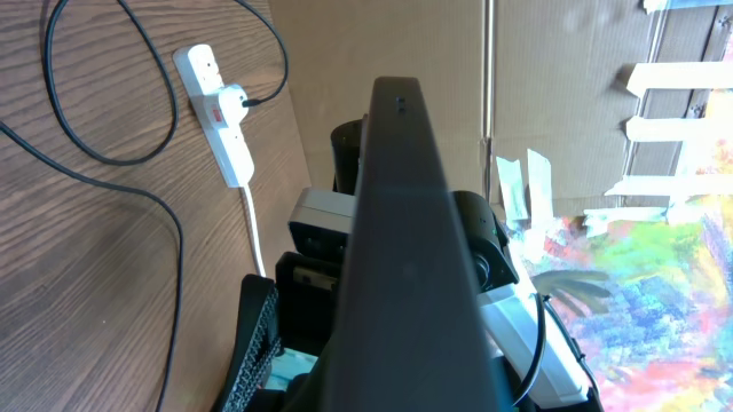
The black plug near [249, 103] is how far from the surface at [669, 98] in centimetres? 82.3
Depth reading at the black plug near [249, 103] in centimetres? 52.0
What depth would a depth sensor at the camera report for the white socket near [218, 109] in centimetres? 48.5
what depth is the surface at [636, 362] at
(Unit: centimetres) 115.0
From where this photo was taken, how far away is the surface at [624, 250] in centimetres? 96.1
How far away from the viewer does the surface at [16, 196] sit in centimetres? 28.7
